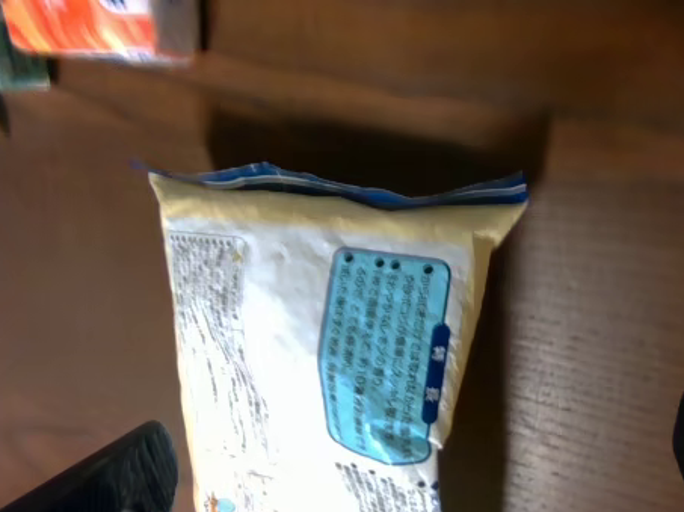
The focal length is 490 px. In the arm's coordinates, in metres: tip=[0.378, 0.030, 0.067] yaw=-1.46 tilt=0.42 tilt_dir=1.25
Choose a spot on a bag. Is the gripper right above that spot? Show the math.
Bag: pixel (328, 272)
Going straight down, the gripper lands at: (475, 353)
Error right in the image ≈ -0.041 m
Error up in the image ≈ 0.022 m
Image right, in the arm's axes = (cos(yaw), sin(yaw)) = (cos(-1.46), sin(-1.46)) = (0.111, -0.994)
Image up, in the arm's axes = (-sin(yaw), cos(yaw)) = (0.994, 0.111)
Move = error right × image right + error up × image up = -0.041 × (0.111, -0.994) + 0.022 × (0.994, 0.111) = (0.017, 0.043) m
Target = tip + move = (0.378, 0.030) + (0.017, 0.043) = (0.395, 0.073) m
Length of the move = √(0.017² + 0.043²) = 0.046 m
Lined up (within 0.02 m)? 0.046 ≥ 0.02, so no
